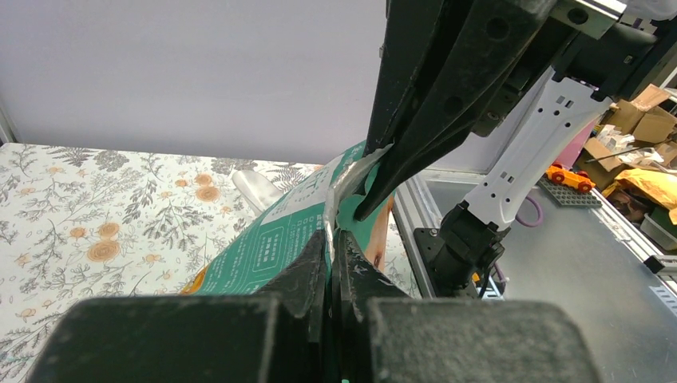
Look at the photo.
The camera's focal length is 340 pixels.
<question>The point at column 450, row 212 is less than 30 centimetres from camera, true? True or false?</question>
<answer>False.</answer>
<question>From where this photo was taken, how far away is the point at column 627, row 165, in cm? Reply in plain English.</question>
<answer>237.1 centimetres, roughly.</answer>
<question>How far is the point at column 123, row 65 away from the point at column 112, row 230, in cm? Reply in plain English.</question>
<answer>Around 28.3 centimetres, point to point.</answer>
<question>Say whether the point at column 556, row 45 sits closer to the lens than the point at column 538, row 289 does. True or false?</question>
<answer>True.</answer>
<question>How far off is the point at column 280, row 148 from the point at column 538, row 289, in cm? Reply in plain English.</question>
<answer>I get 56.0 centimetres.</answer>
<question>What distance is the point at column 123, row 65 from the camera at, in cm? Reply in plain English.</question>
<answer>It's 58.2 centimetres away.</answer>
<question>Camera-to-point at column 280, row 148 range, in cm? Reply in plain English.</question>
<answer>About 73.2 centimetres from the camera.</answer>
